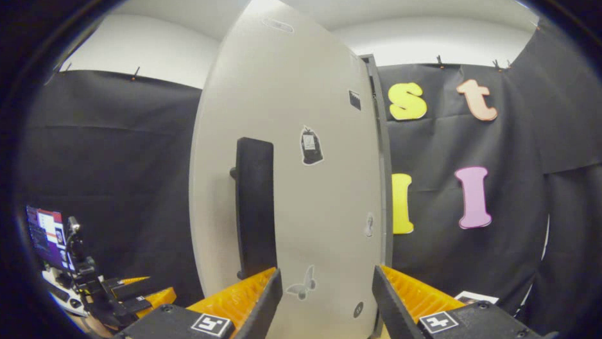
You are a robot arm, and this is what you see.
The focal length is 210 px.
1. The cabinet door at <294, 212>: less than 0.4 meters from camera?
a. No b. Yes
b
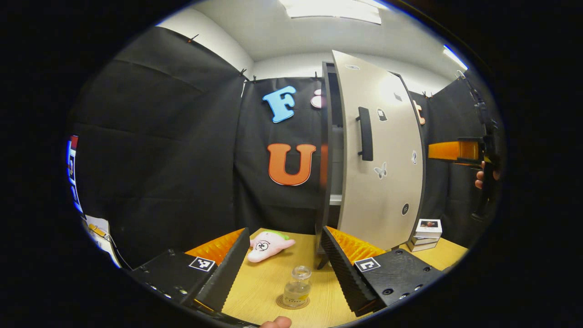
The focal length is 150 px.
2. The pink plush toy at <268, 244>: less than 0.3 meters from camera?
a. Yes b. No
b
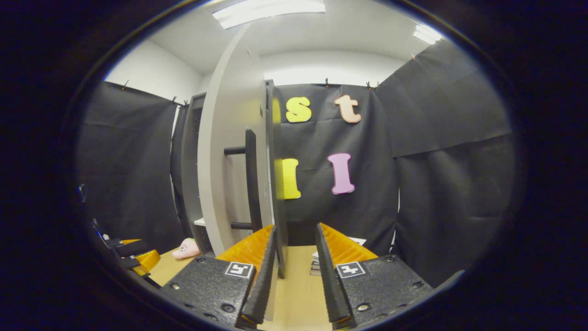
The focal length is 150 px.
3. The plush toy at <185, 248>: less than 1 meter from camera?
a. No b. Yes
b
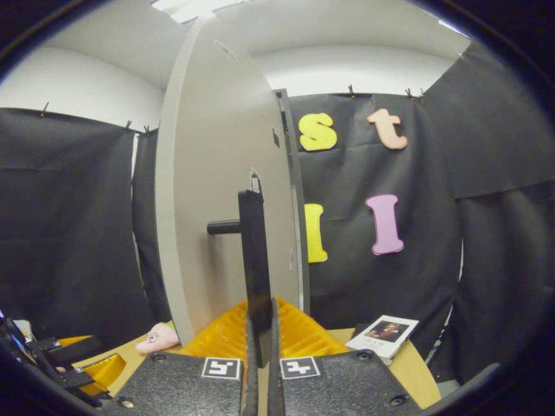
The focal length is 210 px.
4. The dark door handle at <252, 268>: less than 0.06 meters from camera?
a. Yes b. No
b
